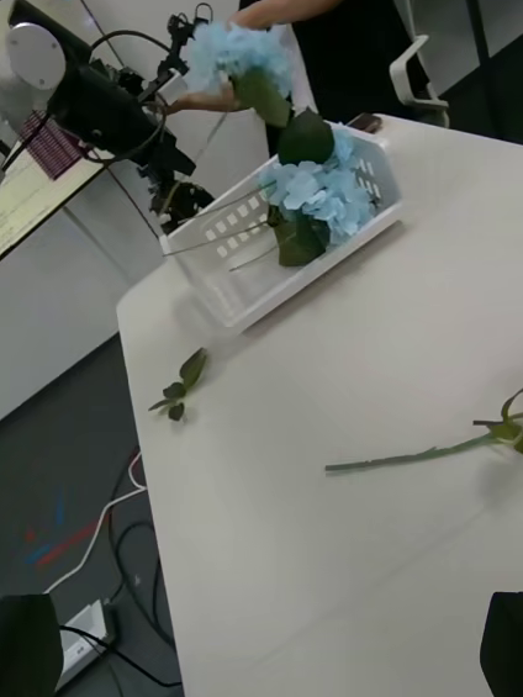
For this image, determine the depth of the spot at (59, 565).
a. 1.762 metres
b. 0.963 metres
a

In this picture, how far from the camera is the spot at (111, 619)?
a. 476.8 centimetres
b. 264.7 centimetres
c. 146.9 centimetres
c

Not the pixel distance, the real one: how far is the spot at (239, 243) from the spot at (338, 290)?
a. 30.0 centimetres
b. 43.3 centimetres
a

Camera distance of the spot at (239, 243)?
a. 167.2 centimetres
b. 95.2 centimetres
b

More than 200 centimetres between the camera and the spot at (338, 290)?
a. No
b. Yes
a

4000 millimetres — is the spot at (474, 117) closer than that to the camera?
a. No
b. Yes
b

